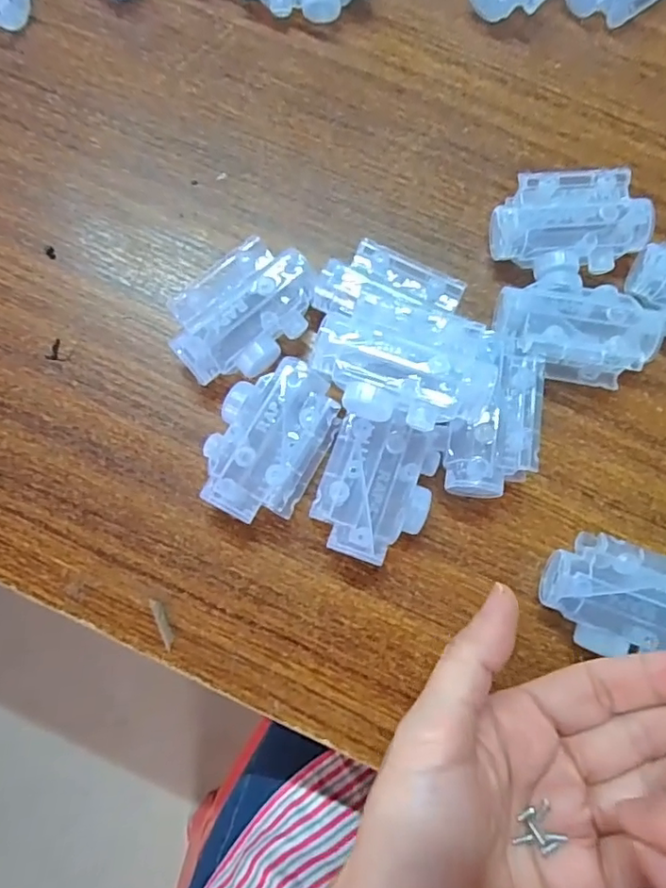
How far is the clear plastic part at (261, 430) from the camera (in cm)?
23.7
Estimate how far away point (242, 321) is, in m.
0.235
